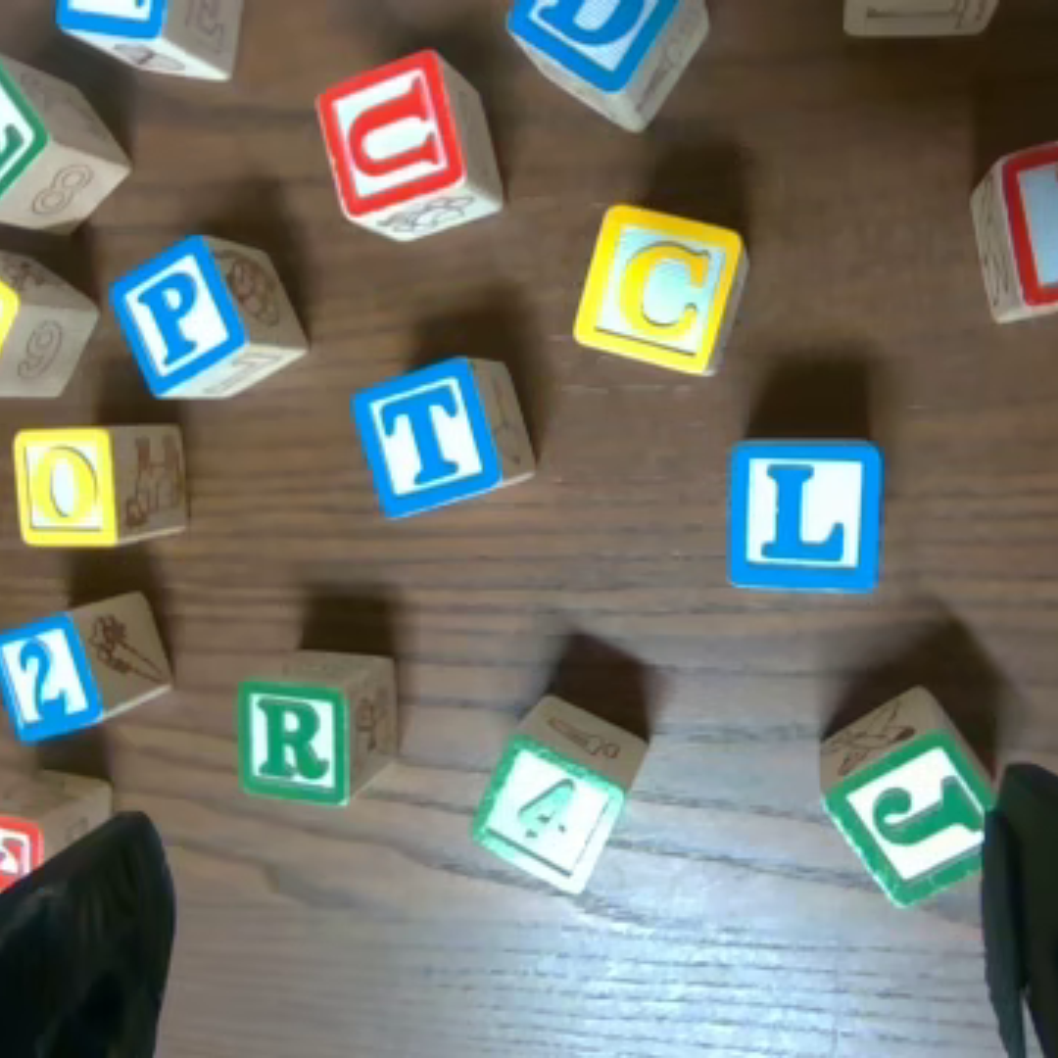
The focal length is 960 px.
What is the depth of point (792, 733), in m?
0.233
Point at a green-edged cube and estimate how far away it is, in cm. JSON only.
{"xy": [315, 715], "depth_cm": 23.1}
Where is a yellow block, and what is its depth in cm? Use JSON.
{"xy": [668, 260], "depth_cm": 19.7}
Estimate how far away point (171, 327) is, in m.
0.228
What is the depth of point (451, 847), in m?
0.260
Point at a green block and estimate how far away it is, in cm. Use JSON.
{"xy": [909, 806], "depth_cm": 19.8}
